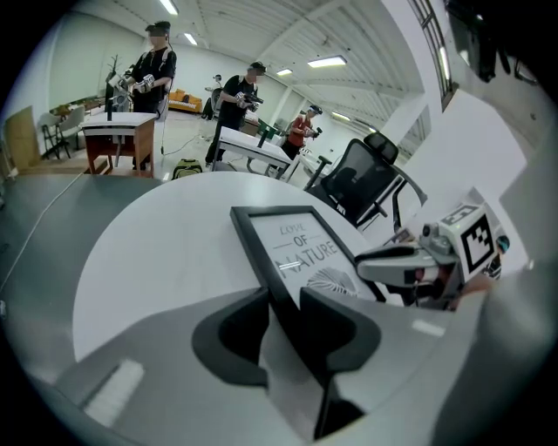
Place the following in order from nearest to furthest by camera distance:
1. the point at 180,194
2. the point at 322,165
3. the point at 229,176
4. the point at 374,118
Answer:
1. the point at 180,194
2. the point at 229,176
3. the point at 322,165
4. the point at 374,118

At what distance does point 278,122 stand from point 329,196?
220.21 inches

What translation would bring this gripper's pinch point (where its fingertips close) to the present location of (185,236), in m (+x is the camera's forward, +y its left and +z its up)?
(0.006, 0.108, 0.037)

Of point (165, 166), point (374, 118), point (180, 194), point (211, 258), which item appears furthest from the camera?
point (374, 118)

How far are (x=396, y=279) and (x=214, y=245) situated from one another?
203 mm

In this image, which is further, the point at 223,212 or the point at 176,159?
the point at 176,159

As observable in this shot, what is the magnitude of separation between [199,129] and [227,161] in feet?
6.628

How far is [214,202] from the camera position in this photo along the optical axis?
16.7 cm

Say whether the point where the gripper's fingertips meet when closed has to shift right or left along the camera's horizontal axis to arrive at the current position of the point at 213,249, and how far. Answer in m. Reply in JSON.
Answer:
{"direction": "left", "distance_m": 0.079}

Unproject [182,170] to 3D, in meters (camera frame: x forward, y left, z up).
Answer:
(1.074, 0.996, 0.508)

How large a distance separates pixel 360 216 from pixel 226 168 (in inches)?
57.00

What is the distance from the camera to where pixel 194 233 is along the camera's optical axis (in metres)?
0.124

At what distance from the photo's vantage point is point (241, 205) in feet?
0.630

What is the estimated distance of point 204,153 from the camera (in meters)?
2.085

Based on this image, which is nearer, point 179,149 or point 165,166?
point 165,166

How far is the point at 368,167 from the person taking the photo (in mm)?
1039

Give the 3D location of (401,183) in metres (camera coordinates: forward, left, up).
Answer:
(0.944, -1.107, 0.351)

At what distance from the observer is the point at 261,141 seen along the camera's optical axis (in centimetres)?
103.7

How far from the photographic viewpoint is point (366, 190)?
3.602ft

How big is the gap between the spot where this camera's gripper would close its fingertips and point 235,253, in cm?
6.5

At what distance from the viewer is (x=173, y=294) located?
77mm

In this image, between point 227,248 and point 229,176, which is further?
point 229,176

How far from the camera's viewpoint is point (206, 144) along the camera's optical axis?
2372 mm

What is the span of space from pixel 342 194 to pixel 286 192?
1.066 metres

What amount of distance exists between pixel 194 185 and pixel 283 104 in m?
6.281

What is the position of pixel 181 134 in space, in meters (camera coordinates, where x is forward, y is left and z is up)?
(2.223, 2.298, 1.979)
